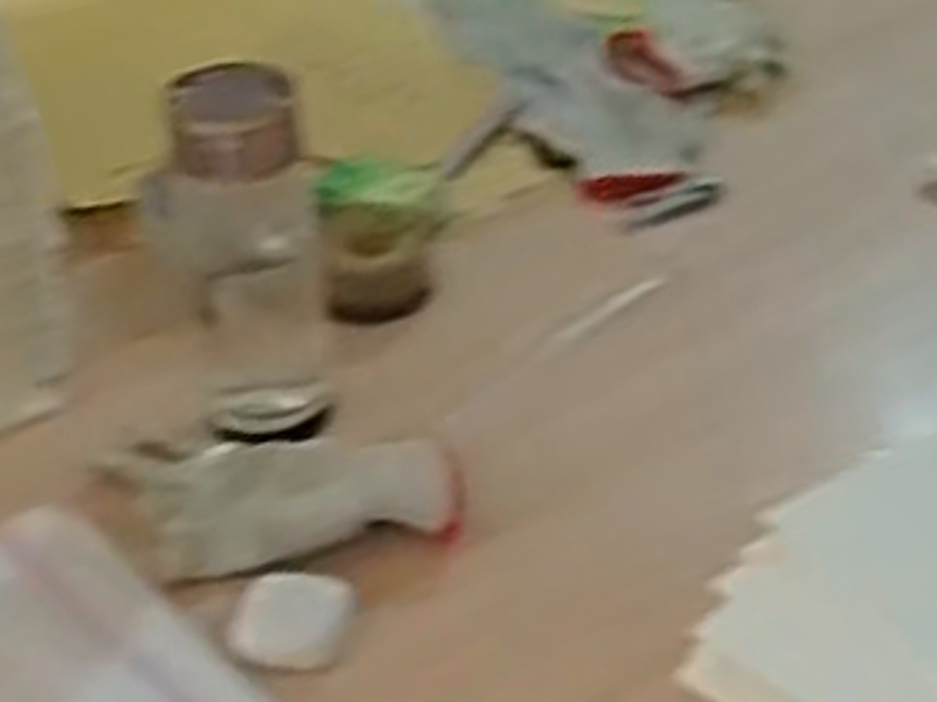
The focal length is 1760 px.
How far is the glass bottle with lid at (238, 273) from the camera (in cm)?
88.2
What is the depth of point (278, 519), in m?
0.862
